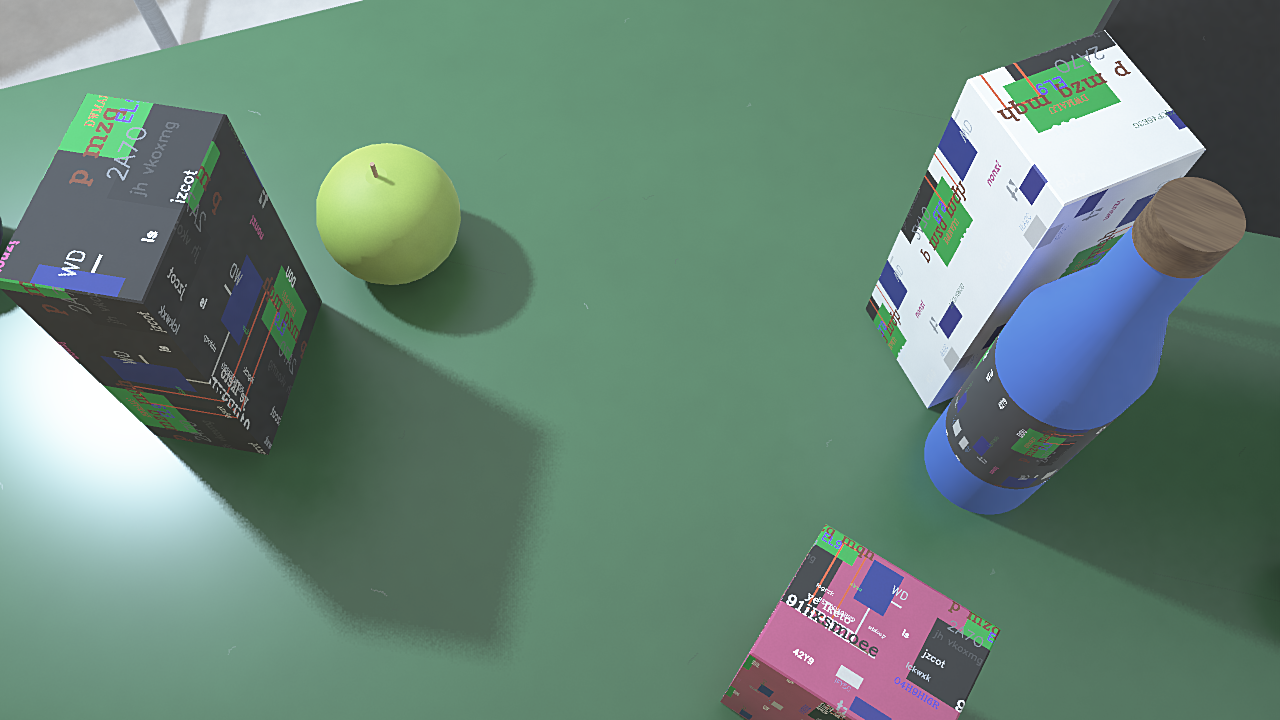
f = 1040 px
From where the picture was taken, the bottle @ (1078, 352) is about 40.2 cm away.
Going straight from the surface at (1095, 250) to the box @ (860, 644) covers 20.6 cm.
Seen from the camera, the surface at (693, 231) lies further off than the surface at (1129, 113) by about 20.0 cm.
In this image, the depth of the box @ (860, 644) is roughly 38.8 cm.
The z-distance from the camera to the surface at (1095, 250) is 45.6 cm.
